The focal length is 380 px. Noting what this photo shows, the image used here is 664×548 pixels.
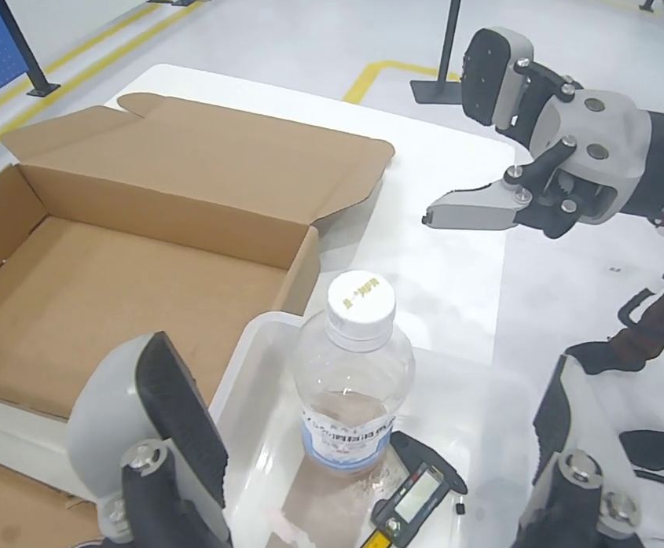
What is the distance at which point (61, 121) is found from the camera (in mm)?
498

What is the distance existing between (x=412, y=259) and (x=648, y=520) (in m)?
1.056

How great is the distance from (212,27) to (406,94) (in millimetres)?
1475

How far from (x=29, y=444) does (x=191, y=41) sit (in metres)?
2.916

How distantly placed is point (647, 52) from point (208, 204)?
3871mm

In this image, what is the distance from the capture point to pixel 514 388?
232 mm

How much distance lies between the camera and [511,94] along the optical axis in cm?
24.6

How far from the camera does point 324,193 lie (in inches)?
16.47

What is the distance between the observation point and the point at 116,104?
0.585 meters

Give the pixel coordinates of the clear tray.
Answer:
[247, 348]

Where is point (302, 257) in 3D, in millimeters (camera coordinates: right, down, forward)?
(-24, -13, 334)

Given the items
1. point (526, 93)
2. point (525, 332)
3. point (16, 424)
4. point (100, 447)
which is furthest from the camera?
point (525, 332)

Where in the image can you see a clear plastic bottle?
(355, 377)

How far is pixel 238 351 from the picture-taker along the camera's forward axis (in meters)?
0.239

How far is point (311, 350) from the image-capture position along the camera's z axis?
0.617 ft

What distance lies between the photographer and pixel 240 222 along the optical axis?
381 mm

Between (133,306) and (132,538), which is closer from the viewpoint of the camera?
(132,538)

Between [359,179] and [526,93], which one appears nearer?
[526,93]

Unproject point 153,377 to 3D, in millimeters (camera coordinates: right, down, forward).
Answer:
(-49, 28, 104)
